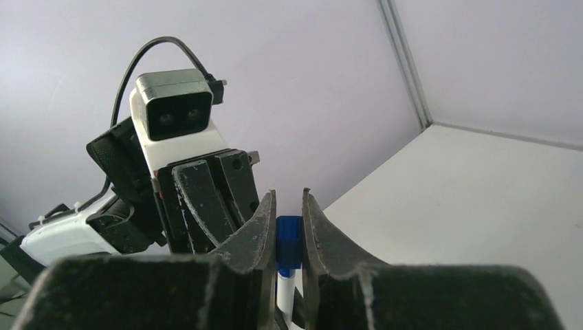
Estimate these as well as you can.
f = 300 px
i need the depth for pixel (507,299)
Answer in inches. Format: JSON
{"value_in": 1.2}
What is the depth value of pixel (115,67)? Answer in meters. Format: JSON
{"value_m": 0.600}
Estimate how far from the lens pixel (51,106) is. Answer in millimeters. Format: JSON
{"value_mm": 575}
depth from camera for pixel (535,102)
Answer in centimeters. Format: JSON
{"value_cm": 62.7}
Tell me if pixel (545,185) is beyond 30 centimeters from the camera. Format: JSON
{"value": true}
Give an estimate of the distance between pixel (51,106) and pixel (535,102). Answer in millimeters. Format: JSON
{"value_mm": 993}
